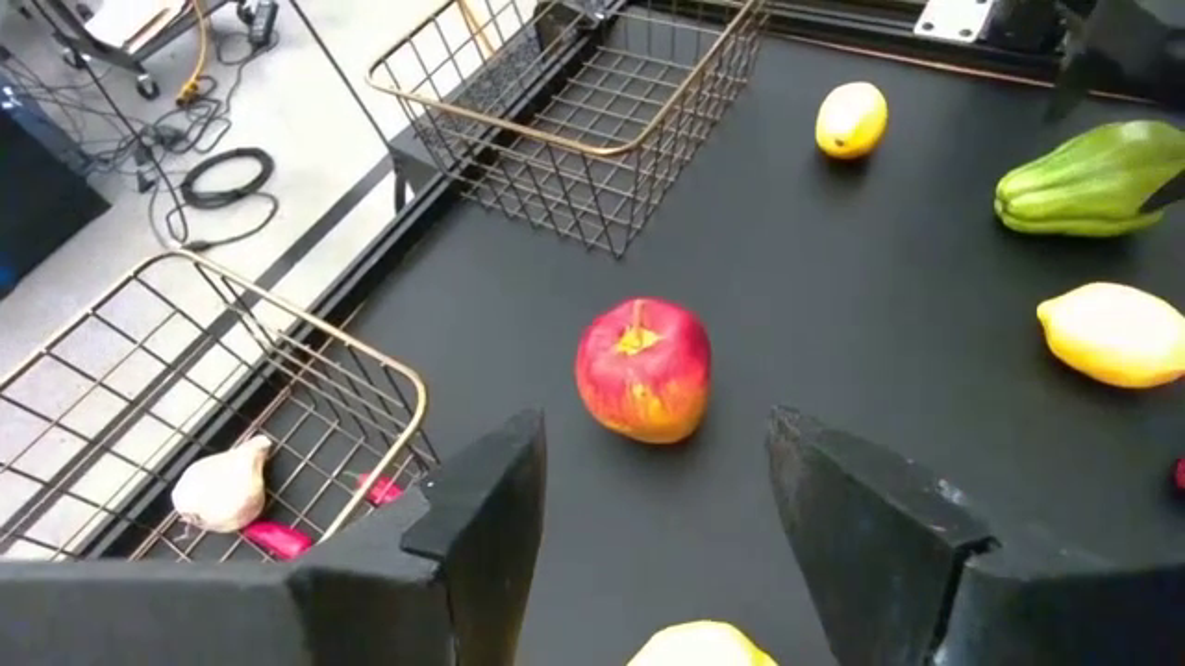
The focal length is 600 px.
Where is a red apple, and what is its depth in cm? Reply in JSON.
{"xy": [643, 370], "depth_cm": 30.6}
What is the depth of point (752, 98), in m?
0.536
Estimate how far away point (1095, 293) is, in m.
0.336
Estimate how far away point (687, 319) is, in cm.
32.4
